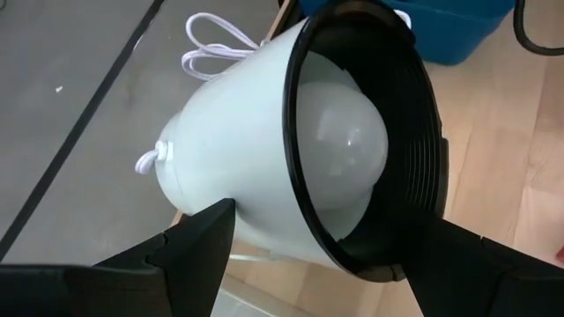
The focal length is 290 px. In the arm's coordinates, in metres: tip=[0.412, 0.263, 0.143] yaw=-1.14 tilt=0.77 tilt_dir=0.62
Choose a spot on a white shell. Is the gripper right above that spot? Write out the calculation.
White shell: at (238, 190)
Going straight down, the gripper lands at: (310, 211)
Offset right in the image ≈ -0.026 m
Offset up in the image ≈ 0.006 m
Image right, in the arm's axes = (cos(yaw), sin(yaw)) = (cos(-1.14), sin(-1.14)) = (0.418, -0.909)
Image up, in the arm's axes = (-sin(yaw), cos(yaw)) = (0.909, 0.418)
Move = offset right × image right + offset up × image up = -0.026 × (0.418, -0.909) + 0.006 × (0.909, 0.418) = (-0.005, 0.026) m
Goal = tip + move = (0.412, 0.263) + (-0.005, 0.026) = (0.407, 0.289) m
Distance to move = √((-0.005)² + 0.026²) = 0.026 m
Lined up (within 0.02 m)? 0.026 ≥ 0.02, so no
